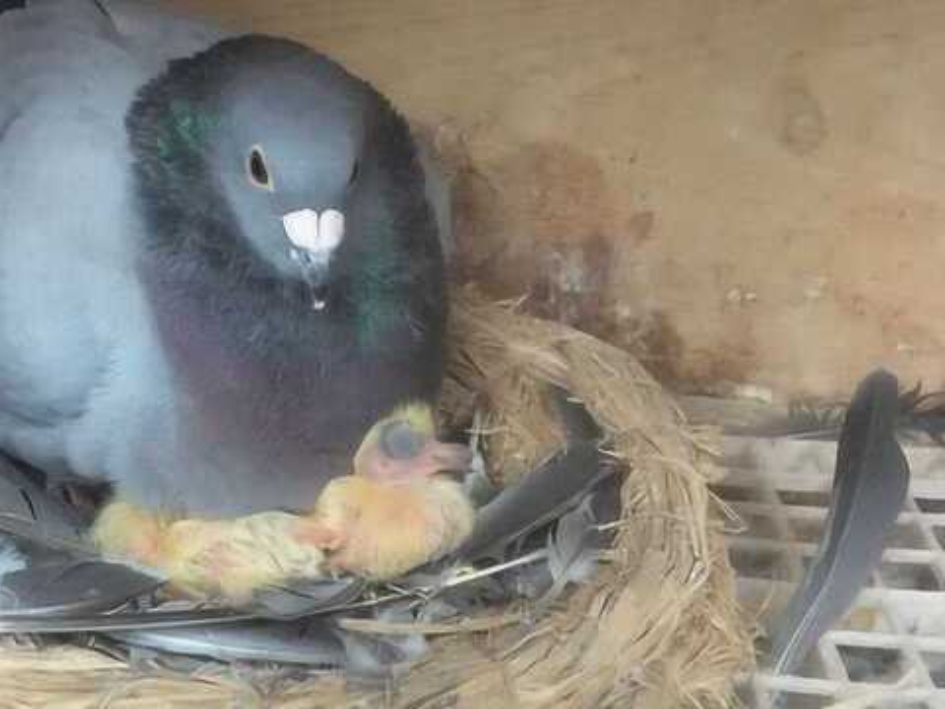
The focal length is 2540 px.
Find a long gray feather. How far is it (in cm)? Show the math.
Pixel: (847, 520)
Edges: (788, 670), (894, 379)
Apparent size = √((894 − 788)² + (670 − 379)²) = 310 px
Physical size ≈ 8.5 cm
Distance = focal length × physical size ÷ apparent size = 2540 × 8.5 ÷ 310 = 69.6 cm
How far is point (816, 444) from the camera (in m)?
0.78
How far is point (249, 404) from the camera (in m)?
0.67
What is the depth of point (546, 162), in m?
0.78
